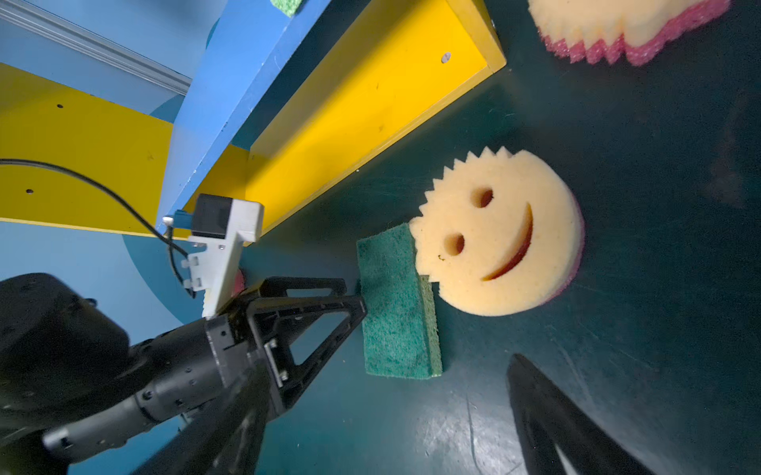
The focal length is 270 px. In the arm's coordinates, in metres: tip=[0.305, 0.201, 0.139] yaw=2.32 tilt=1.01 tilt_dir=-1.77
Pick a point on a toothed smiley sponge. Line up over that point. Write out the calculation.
Toothed smiley sponge: at (498, 231)
Spot straight below the gripper: (507, 335)
Gap right in the picture ≈ 0.016 m (measured parallel to the ground, though from here the point appears left of the landing spot)
Gap up in the picture ≈ 0.059 m
Picture right, in the arm's axes = (cos(yaw), sin(yaw)) = (cos(2.32), sin(2.32)) = (-0.681, 0.732)
Picture up, in the arm's axes = (-sin(yaw), cos(yaw)) = (-0.732, -0.681)
Move = gap right × picture right + gap up × picture up = 0.016 × (-0.681, 0.732) + 0.059 × (-0.732, -0.681) = (-0.054, -0.028) m
New position = tip + move = (0.305, 0.201) + (-0.054, -0.028) = (0.251, 0.173) m
Length of the move = √((-0.054)² + (-0.028)²) = 0.061 m
Lined up before moving (within 0.02 m)? 0.061 ≥ 0.02, so no
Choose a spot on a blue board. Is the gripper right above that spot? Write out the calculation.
Blue board: at (255, 42)
Spot straight below the gripper: (507, 335)
Gap right in the picture ≈ -0.115 m
Gap up in the picture ≈ 0.208 m
Picture right, in the arm's axes = (cos(yaw), sin(yaw)) = (cos(2.32), sin(2.32)) = (-0.681, 0.732)
Picture up, in the arm's axes = (-sin(yaw), cos(yaw)) = (-0.732, -0.681)
Move = gap right × picture right + gap up × picture up = -0.115 × (-0.681, 0.732) + 0.208 × (-0.732, -0.681) = (-0.074, -0.226) m
New position = tip + move = (0.305, 0.201) + (-0.074, -0.226) = (0.231, -0.025) m
Length of the move = √((-0.074)² + (-0.226)²) = 0.238 m
Lined up (within 0.02 m)? 0.238 ≥ 0.02, so no
